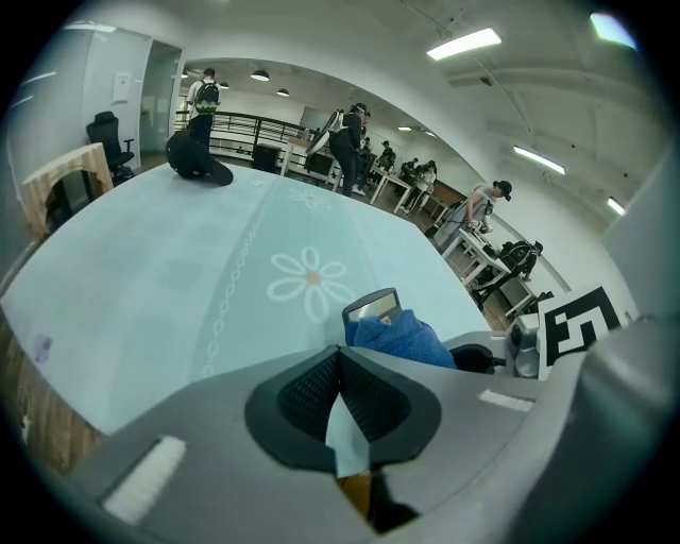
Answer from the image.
How much greater is the camera distance to the spot at pixel (269,163) than to the calculator at (374,307)? Reply in plain English.
My estimate is 225.0 centimetres.
Does the cloth at (402,338) sit beyond the 9 centimetres mark from the camera?
Yes.
How far away does the spot at pixel (217,360) sit from the point where this was shot? Reply in plain English.
The camera is 13.0 centimetres from the spot at pixel (217,360).
Distance, the calculator at (374,307) to the spot at pixel (337,136)? Reply in plain English.
Roughly 248.0 centimetres.
need distance the cloth at (402,338) to the spot at pixel (319,324)
Reply in plain English.
Straight line: 11.4 centimetres.
Please report the distance between the lens and the spot at pixel (337,136). Reply in plain English.
About 183.5 centimetres.
Okay, the spot at pixel (350,259) versus the spot at pixel (394,194): which one's closer to the camera? Reply in plain English.
The closer one is the spot at pixel (350,259).
